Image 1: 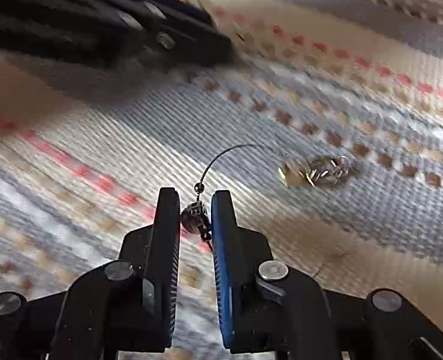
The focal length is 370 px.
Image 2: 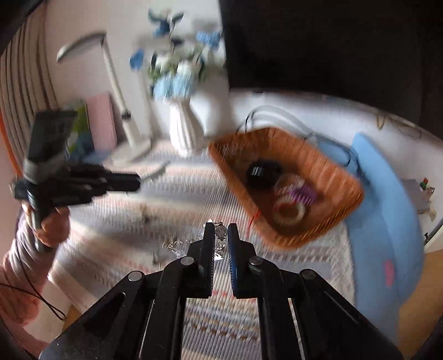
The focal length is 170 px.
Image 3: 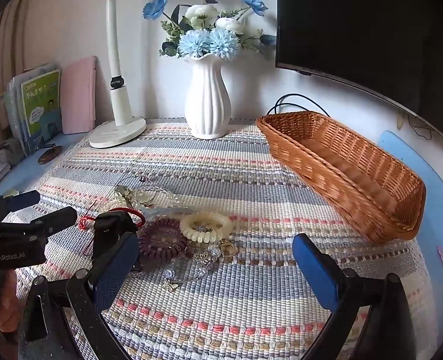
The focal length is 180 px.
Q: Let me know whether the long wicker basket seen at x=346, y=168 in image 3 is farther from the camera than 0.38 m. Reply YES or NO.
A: NO
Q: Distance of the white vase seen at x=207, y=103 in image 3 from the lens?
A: 0.320 m
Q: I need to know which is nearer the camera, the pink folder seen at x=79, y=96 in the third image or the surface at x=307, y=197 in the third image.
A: The surface at x=307, y=197 in the third image
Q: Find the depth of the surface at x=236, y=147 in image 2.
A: 0.397 m
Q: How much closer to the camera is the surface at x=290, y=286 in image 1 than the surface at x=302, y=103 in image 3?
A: 0.349 m
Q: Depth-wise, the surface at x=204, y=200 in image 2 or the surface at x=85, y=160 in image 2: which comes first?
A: The surface at x=204, y=200 in image 2
